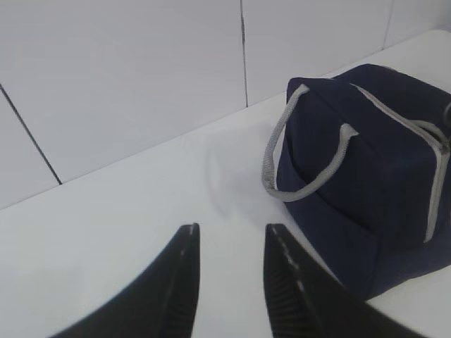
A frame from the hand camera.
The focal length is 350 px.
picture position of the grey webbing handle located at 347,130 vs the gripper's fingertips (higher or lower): Higher
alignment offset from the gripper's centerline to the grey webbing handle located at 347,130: Right 11.5 cm / down 2.4 cm
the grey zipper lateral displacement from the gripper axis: Right 18.3 cm
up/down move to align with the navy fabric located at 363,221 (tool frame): Down 11.0 cm
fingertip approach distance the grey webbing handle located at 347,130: 22.5 cm
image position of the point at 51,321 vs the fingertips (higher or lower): Lower
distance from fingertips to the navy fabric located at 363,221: 26.4 cm
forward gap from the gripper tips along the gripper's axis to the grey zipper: 18.6 cm
